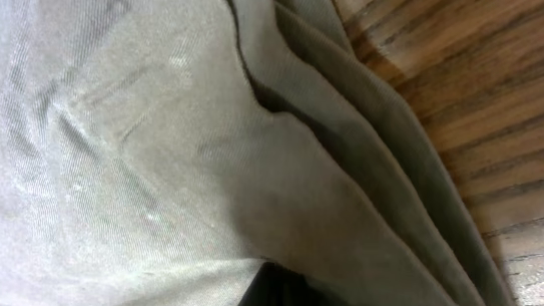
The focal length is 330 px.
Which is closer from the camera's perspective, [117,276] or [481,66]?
[481,66]

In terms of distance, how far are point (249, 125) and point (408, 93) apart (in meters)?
0.04

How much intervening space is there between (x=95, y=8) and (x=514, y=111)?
0.10 m

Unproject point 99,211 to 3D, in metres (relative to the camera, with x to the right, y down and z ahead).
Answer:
(-0.060, 0.020, 0.114)

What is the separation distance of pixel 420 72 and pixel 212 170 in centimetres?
5.5

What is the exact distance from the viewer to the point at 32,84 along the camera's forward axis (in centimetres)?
10.6

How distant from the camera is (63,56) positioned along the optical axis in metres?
0.10

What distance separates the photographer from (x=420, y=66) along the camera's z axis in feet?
0.21

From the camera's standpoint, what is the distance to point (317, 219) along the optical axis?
81mm

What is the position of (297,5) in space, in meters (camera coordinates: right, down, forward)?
(0.005, -0.031, 0.069)

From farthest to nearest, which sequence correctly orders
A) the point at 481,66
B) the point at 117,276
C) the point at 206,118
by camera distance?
the point at 117,276 → the point at 206,118 → the point at 481,66

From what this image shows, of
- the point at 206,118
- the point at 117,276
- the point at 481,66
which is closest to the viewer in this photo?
the point at 481,66

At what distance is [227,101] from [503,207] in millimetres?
66

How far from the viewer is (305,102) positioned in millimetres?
74

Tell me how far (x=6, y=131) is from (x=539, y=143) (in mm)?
160

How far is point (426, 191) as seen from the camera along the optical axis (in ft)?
0.24

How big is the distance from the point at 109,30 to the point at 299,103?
5.5 centimetres

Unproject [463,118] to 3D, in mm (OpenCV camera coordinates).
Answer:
(39, -7, 64)

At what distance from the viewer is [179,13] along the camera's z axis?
0.08 meters

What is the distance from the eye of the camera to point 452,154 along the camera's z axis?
6.8 cm

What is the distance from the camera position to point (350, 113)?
0.07 meters

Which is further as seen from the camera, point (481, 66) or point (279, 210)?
point (279, 210)

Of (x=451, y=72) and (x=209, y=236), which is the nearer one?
(x=451, y=72)
